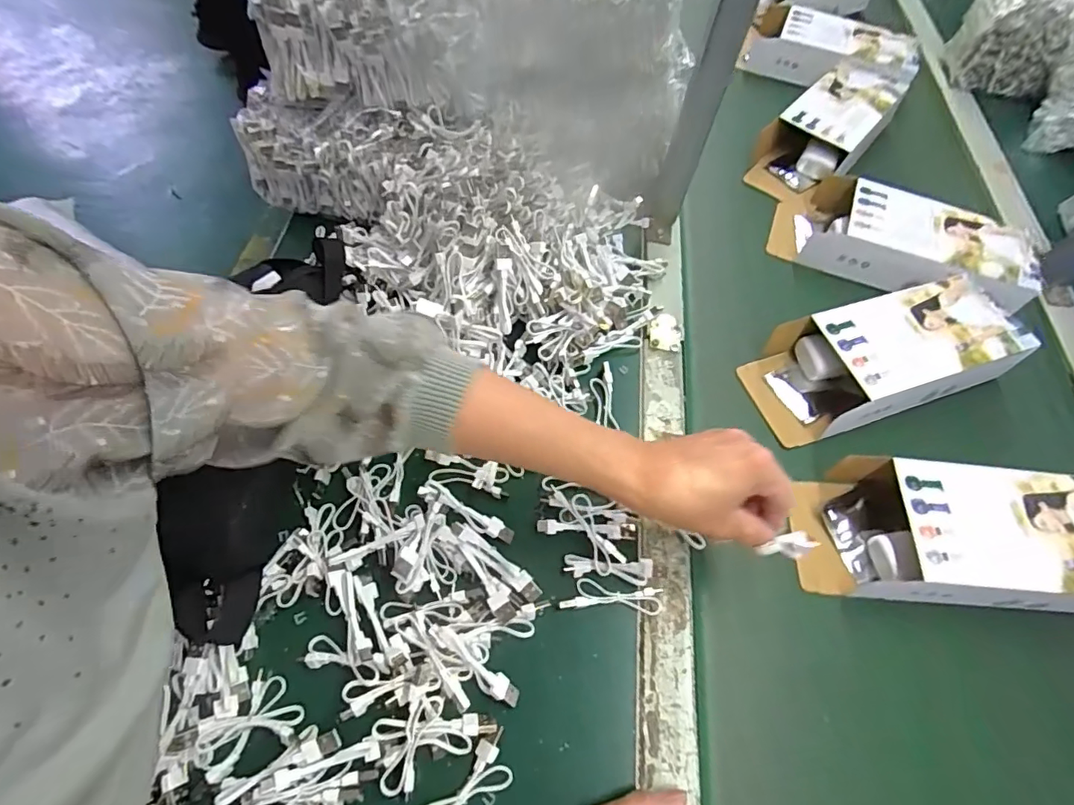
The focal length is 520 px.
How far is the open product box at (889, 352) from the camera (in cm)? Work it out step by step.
Edge pixels: (756, 408), (1015, 318)
Physical size ~ 26.3 cm
Size in pixels = sqrt((1015 - 756)**2 + (408 - 318)**2) = 274 px
Distance = focal length * physical size / size in pixels = 520 * 26.3 / 274 = 49.9 cm
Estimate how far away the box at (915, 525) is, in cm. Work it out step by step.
Edge pixels: (789, 520), (1073, 543)
Physical size ~ 23.1 cm
Size in pixels = sqrt((1073 - 789)**2 + (543 - 520)**2) = 285 px
Distance = focal length * physical size / size in pixels = 520 * 23.1 / 285 = 42.1 cm
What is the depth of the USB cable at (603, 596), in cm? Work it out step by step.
Edge pixels: (559, 601), (662, 608)
Physical size ~ 7.8 cm
Size in pixels = sqrt((662 - 559)**2 + (608 - 601)**2) = 103 px
Distance = focal length * physical size / size in pixels = 520 * 7.8 / 103 = 39.4 cm
